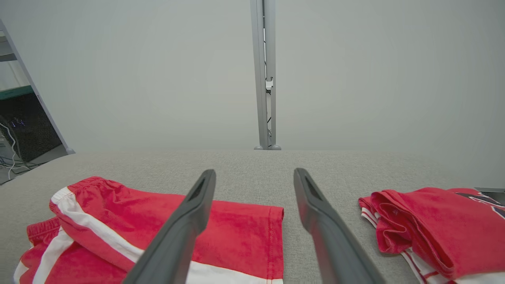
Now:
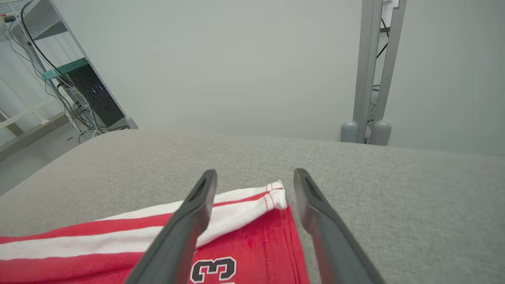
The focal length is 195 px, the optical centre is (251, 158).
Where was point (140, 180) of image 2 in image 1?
[109, 166]
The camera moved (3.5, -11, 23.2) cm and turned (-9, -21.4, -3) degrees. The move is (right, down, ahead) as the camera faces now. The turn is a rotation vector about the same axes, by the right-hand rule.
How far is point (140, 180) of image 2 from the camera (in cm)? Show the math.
Match in image 1: (109, 166)
Lens distortion: small
Without the rotation = (109, 166) rotated by (9, 21.4, 3) degrees = (200, 132)
Shift in x = 200 - 140 = 60 px
Pixels from centre = 200 - 251 = -51 px
Depth = (focal length · move right - pixels from centre · move ahead) / shift = (195 · 3.5 - (-51) · 23.2) / 60 = (682.5 - (-1183.2)) / 60 = 1865.7 / 60 = 31.1 cm
